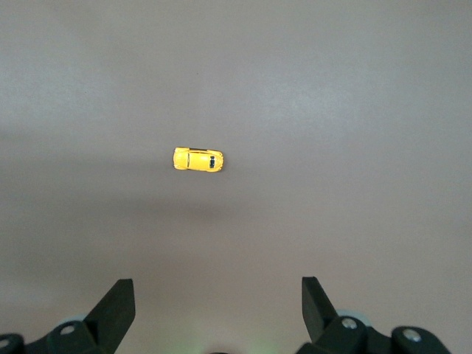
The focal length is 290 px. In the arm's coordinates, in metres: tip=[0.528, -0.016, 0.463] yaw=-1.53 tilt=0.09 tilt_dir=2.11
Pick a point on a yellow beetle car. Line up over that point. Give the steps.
Yellow beetle car: pixel (187, 158)
Going straight down, the gripper lands at: (247, 171)
Offset right in the image ≈ -0.121 m
Offset up in the image ≈ 0.034 m
Image right, in the arm's axes = (cos(yaw), sin(yaw)) = (cos(-1.53), sin(-1.53)) = (0.041, -0.999)
Image up, in the arm's axes = (-sin(yaw), cos(yaw)) = (0.999, 0.041)
Move = offset right × image right + offset up × image up = -0.121 × (0.041, -0.999) + 0.034 × (0.999, 0.041) = (0.029, 0.122) m
Goal = tip + move = (0.528, -0.016) + (0.029, 0.122) = (0.557, 0.106) m
Length of the move = √(0.029² + 0.122²) = 0.125 m
Already lined up (within 0.02 m)? 0.125 ≥ 0.02, so no
